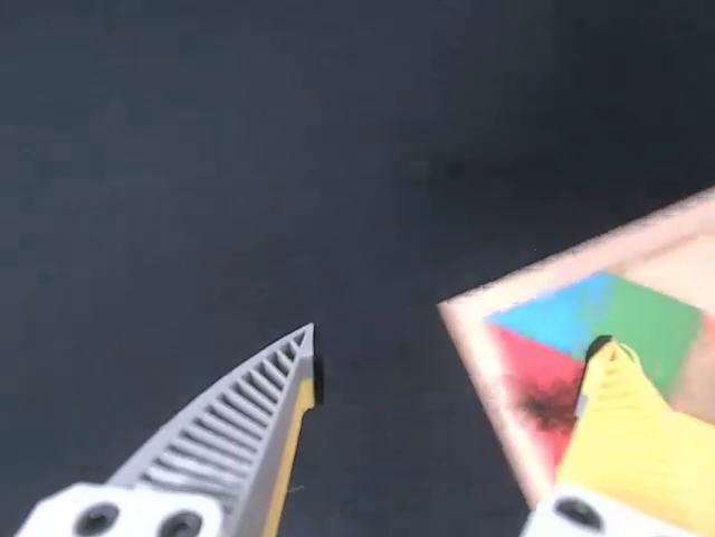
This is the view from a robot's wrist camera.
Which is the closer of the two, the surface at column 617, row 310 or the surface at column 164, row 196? the surface at column 617, row 310
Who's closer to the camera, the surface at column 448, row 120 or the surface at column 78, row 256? the surface at column 448, row 120
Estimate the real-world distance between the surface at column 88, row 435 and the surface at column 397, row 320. about 150 millimeters
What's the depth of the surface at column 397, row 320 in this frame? about 206 millimeters
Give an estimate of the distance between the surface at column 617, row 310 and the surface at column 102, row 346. about 216 millimeters
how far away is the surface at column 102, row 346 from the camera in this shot about 232 millimeters
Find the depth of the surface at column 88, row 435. about 231 millimeters
